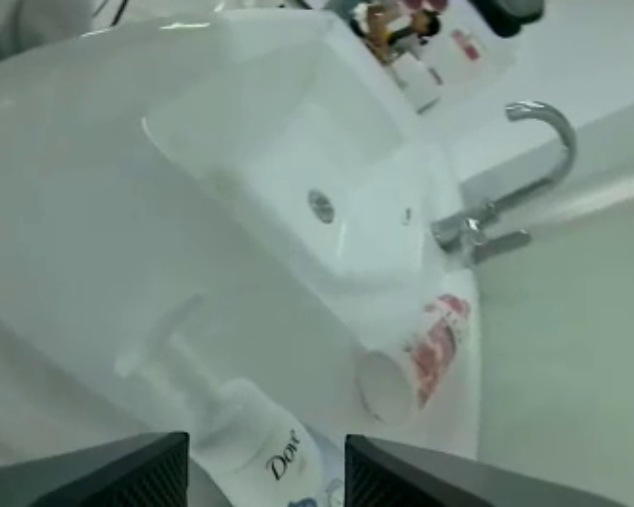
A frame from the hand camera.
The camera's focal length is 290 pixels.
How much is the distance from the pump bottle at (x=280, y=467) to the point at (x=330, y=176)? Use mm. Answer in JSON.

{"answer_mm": 543}

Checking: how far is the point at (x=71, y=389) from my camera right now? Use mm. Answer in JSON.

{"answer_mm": 84}

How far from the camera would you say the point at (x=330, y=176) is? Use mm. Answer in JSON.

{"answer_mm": 590}

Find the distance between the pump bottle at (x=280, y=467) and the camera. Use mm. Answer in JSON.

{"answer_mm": 112}

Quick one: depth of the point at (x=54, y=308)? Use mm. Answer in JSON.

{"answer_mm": 92}

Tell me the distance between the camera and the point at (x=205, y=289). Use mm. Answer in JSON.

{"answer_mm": 163}

